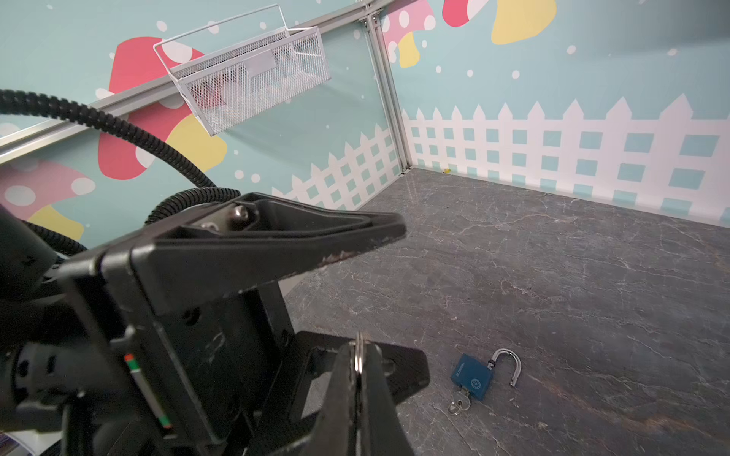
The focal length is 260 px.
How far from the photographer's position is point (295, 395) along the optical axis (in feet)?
0.371

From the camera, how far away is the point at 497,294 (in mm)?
390

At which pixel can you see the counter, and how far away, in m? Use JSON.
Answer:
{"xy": [553, 276], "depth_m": 0.381}

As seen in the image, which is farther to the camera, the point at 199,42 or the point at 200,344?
the point at 199,42

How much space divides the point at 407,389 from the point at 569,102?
0.559 m

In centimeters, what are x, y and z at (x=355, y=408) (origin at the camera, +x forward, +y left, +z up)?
(6.9, 0.1, -4.8)

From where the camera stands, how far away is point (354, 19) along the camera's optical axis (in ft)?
2.080

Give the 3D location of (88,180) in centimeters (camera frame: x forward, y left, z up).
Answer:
(45.5, 48.4, 6.3)

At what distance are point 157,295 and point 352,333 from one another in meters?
0.394

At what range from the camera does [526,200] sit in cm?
52.1

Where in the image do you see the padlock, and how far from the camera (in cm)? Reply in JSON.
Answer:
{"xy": [472, 381], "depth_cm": 30.4}

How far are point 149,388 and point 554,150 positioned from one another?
649 mm

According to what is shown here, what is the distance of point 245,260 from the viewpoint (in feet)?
0.241

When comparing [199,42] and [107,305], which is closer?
[107,305]

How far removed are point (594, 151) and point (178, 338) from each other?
629 mm

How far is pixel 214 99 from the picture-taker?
0.416 meters

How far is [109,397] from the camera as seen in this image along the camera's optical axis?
88 mm

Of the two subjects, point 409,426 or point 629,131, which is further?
point 629,131

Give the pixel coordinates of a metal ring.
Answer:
(358,357)

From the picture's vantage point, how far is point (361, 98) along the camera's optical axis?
72.9 centimetres
